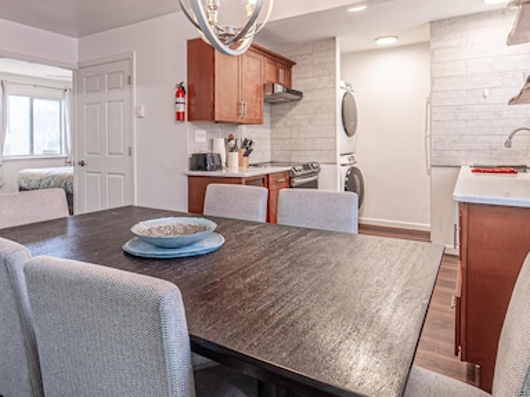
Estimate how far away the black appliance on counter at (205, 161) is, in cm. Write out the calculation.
Edges: (189, 162), (222, 162)
Physical size ~ 32.2 cm
Size in the image = 222 - 189 = 33 px
Focal length ~ 370 px
Depth = focal length * physical size / size in the image = 370 * 32.2 / 33 = 361.0 cm
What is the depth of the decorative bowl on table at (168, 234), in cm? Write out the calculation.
Edges: (131, 232), (216, 228)
Physical size ~ 36.7 cm
Size in the image = sqrt((216 - 131)**2 + (232 - 228)**2) = 85 px
Depth = focal length * physical size / size in the image = 370 * 36.7 / 85 = 159.8 cm
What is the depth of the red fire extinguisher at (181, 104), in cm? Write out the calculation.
Edges: (180, 82), (181, 122)
Physical size ~ 38.7 cm
Size in the image = sqrt((181 - 180)**2 + (122 - 82)**2) = 40 px
Depth = focal length * physical size / size in the image = 370 * 38.7 / 40 = 358.0 cm
